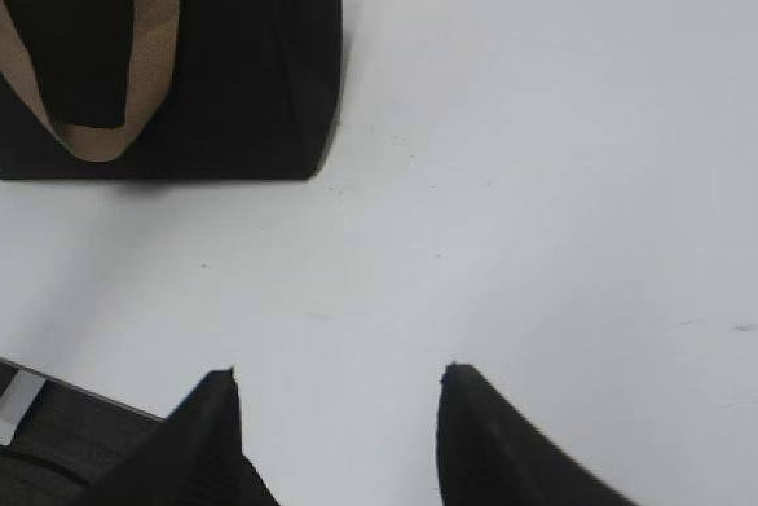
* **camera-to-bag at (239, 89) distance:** 0.372 m.
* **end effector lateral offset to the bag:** 0.053 m left.
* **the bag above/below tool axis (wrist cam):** 0.024 m up.
